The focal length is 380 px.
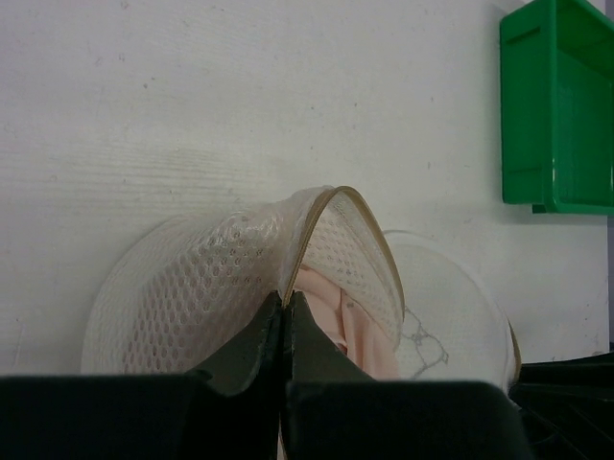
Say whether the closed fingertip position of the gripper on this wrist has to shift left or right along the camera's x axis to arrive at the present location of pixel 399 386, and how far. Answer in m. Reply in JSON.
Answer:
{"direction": "right", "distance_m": 0.016}

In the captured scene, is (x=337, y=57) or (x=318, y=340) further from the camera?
(x=337, y=57)

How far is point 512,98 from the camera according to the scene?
416 mm

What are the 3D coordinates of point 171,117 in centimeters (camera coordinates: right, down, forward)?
(-8.5, -7.0, 22.3)

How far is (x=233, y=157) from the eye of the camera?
24.6 centimetres

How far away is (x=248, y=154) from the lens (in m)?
0.252

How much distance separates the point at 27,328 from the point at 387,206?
260 millimetres

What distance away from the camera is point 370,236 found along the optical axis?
0.550 ft

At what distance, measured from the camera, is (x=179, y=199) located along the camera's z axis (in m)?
0.226

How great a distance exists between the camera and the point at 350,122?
0.995ft

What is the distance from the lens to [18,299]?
0.181 m

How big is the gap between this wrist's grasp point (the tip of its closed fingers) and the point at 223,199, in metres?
0.115

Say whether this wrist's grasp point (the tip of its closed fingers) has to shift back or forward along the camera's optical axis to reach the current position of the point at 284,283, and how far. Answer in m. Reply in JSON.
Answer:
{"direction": "back", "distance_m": 0.022}

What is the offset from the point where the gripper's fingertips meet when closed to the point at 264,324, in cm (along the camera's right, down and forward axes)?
(-0.5, 0.1, -4.4)

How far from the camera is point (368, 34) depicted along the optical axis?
1.035ft

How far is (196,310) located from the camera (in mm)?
138

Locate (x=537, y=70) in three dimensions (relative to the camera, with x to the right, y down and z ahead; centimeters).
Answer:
(23.6, -17.1, 38.9)

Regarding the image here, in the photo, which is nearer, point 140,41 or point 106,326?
point 106,326

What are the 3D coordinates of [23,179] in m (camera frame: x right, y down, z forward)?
(-0.144, -0.026, 0.183)

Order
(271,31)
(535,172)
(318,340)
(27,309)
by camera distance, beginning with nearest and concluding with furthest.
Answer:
(318,340) < (27,309) < (271,31) < (535,172)

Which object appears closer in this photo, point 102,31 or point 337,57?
point 102,31

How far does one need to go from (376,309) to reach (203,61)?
0.185 meters

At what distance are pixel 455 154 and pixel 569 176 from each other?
26.4 centimetres

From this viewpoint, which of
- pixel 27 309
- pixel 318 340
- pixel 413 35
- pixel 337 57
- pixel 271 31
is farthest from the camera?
pixel 413 35

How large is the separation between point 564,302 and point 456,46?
0.379 metres

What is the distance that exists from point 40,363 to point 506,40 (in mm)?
514

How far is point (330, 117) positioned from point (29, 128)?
192 millimetres
